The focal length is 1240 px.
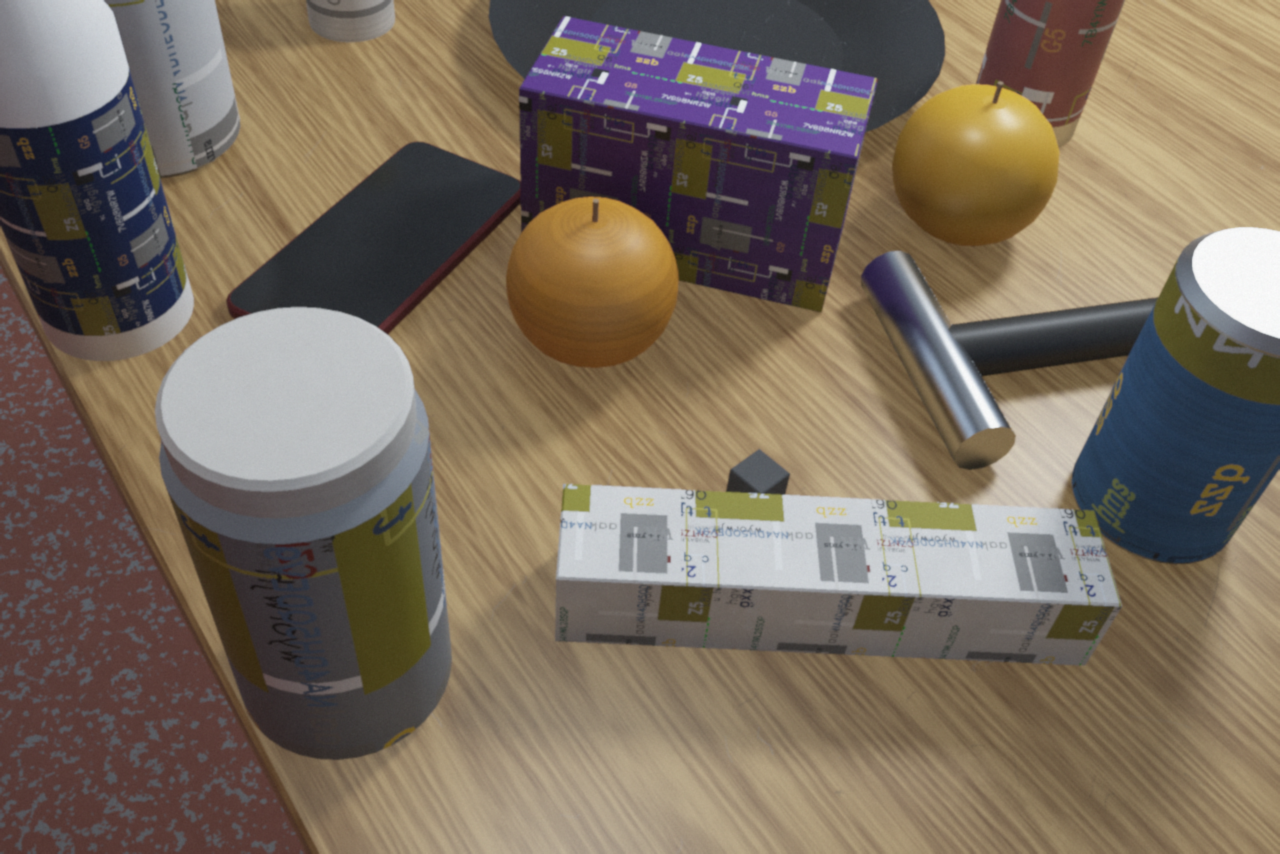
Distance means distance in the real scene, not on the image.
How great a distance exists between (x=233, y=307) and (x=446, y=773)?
242mm

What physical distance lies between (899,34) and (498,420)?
366mm

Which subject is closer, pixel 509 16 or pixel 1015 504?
pixel 1015 504

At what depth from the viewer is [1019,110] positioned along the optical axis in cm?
57.2

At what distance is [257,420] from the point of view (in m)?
0.320

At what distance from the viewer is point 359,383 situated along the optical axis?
13.04 inches

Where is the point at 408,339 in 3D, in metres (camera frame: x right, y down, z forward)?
(-0.103, -0.039, 0.549)

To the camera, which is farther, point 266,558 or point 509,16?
point 509,16

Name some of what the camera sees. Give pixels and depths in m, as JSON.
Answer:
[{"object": "can", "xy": [1192, 407], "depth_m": 0.431}]

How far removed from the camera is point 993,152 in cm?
56.2

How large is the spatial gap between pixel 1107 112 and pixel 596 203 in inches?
14.23

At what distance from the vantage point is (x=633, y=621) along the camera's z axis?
17.30 inches

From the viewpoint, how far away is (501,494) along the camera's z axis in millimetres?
495

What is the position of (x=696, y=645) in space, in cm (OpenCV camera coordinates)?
(2.1, 8.0, 45.1)

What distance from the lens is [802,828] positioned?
409mm

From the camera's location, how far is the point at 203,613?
1.476ft

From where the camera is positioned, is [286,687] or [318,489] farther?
[286,687]

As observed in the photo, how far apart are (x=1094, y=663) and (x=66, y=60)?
1.406ft
